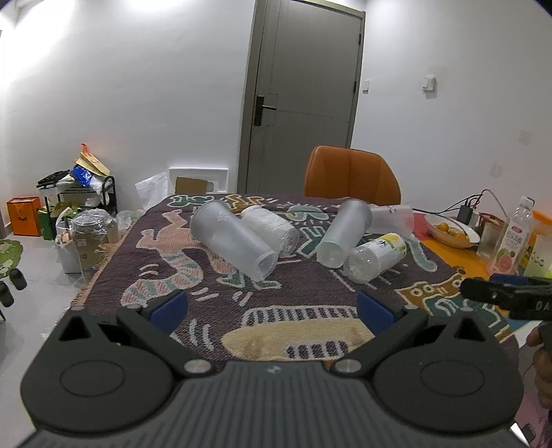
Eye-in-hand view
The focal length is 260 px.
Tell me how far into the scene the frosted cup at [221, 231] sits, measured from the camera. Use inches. 15.9 in.
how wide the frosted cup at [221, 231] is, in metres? 0.063 m.
